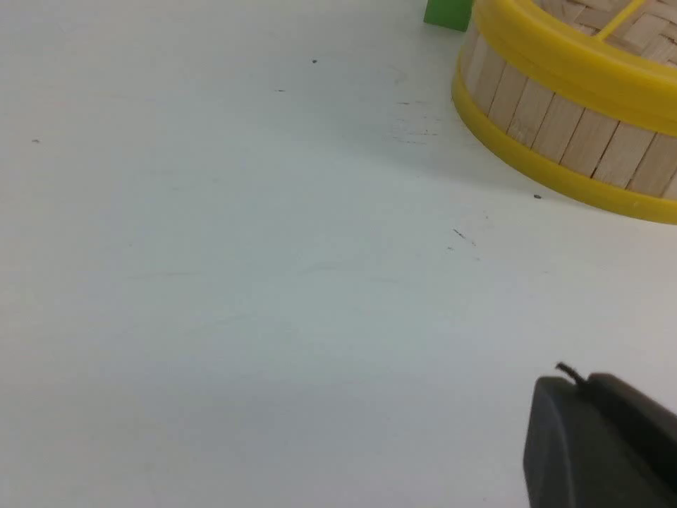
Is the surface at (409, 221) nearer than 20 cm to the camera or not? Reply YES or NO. NO
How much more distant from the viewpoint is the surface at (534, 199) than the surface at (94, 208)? 5.5 cm, approximately.
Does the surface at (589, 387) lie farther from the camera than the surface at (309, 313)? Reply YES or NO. NO
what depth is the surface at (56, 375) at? That's 22.5 cm.
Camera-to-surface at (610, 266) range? The depth is 31.5 cm.
